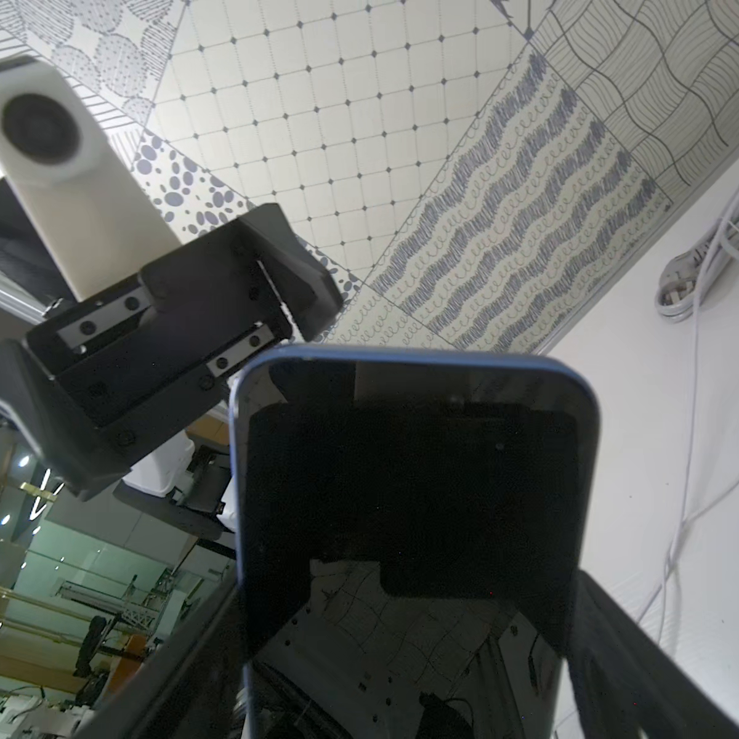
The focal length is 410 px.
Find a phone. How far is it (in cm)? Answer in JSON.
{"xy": [412, 463], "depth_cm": 8.0}
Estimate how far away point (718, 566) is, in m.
0.305
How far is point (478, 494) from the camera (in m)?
0.081
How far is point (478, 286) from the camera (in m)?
0.648
